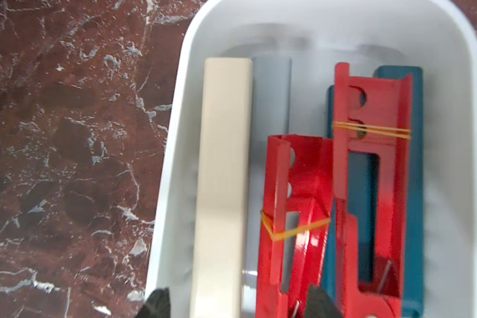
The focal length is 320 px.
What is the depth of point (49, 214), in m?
0.258
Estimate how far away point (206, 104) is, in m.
0.176
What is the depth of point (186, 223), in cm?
19.8
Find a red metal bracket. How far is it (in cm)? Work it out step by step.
Pixel: (373, 102)
Endpoints: (335, 212), (405, 214)
Span in pixels = √((405 - 335)² + (214 - 212)²) = 70 px
Real span ≈ 3.9 cm
Depth = focal length × real span / span in pixels = 320 × 3.9 / 70 = 17.8 cm
